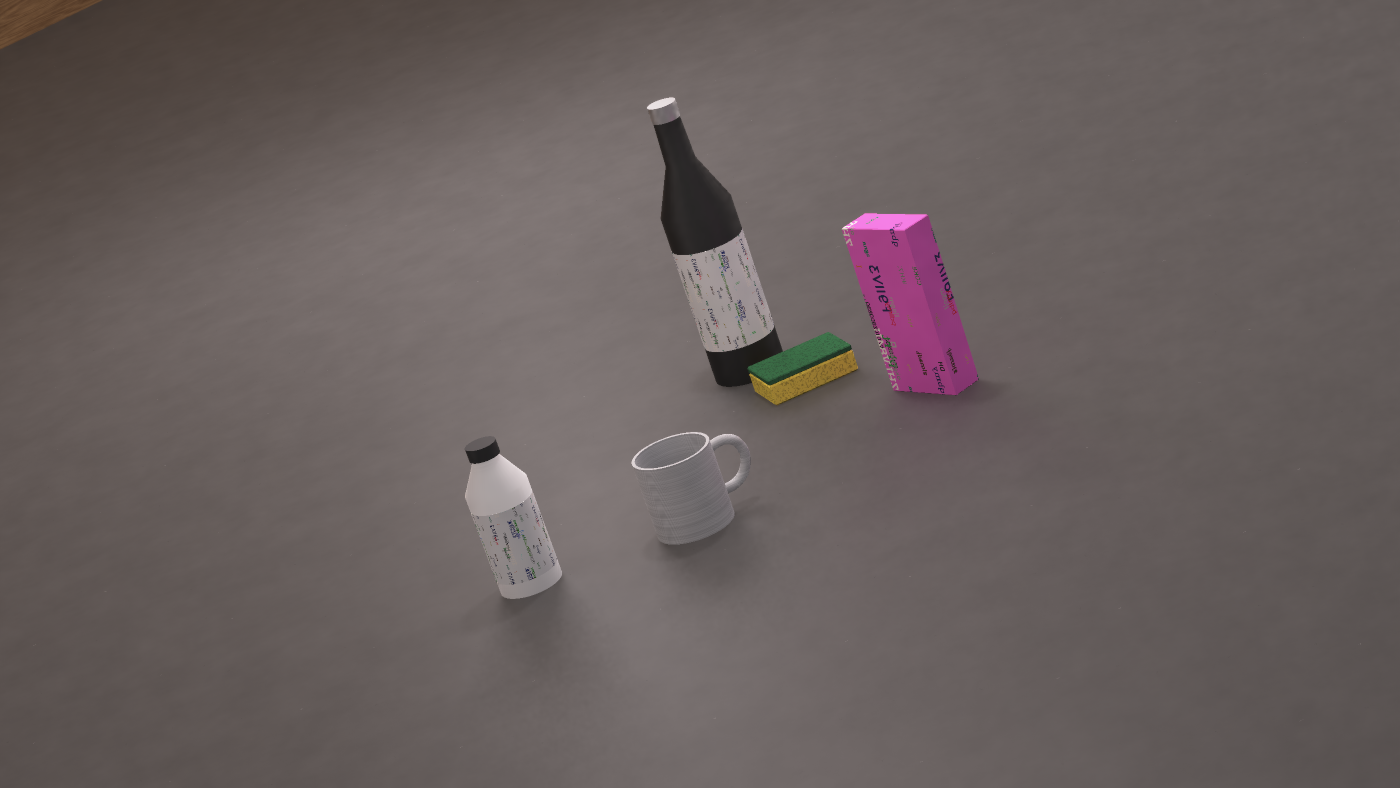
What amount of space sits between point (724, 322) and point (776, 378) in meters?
0.104

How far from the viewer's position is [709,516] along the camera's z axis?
309.3cm

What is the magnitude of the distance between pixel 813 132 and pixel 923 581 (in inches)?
56.09

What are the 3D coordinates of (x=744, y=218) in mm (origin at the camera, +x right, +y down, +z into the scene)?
(53, -208, 3957)

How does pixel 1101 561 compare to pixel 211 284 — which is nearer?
pixel 1101 561

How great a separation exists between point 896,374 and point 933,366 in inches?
2.21

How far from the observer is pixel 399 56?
5307 millimetres

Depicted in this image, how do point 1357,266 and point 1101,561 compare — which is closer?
point 1101,561

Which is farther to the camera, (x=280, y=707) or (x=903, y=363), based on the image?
(x=903, y=363)

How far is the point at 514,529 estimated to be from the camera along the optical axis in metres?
3.078

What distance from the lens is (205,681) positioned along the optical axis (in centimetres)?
315.9

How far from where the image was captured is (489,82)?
195.40 inches

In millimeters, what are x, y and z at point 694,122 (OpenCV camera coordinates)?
(-7, -358, 4409)

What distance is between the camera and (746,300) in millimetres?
3411

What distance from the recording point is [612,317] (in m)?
3.773

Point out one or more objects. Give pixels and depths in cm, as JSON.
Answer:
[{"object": "bottle", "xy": [712, 257], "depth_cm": 338.8}, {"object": "box", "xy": [910, 303], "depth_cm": 320.9}]

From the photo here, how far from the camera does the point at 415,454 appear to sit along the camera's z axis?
11.676 ft

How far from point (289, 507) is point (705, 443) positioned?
0.622 m
